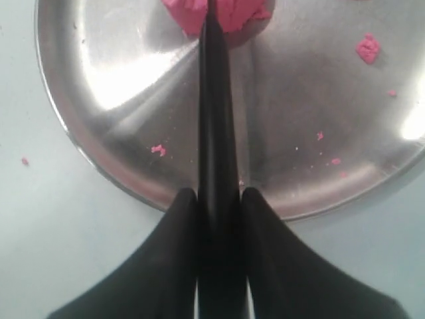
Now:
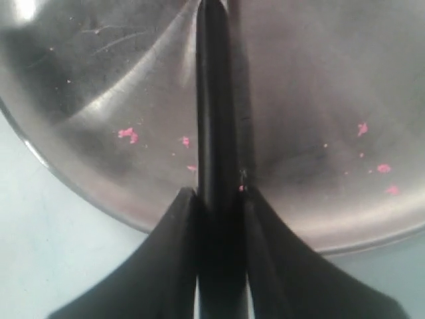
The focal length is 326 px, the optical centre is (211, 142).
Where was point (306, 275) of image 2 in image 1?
on the gripper
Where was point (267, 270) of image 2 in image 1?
on the gripper
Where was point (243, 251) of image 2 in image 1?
on the gripper
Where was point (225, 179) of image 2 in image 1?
moved
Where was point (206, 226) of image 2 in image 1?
on the gripper
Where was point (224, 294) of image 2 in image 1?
on the gripper
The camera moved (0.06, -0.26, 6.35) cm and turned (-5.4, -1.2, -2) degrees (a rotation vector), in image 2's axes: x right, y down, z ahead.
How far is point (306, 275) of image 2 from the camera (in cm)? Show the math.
In image 1: it moves with the camera, so can't triangulate
Estimated depth ~ 6.8 cm
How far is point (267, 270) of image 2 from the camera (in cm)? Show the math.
In image 1: it moves with the camera, so can't triangulate
Estimated depth ~ 7.3 cm
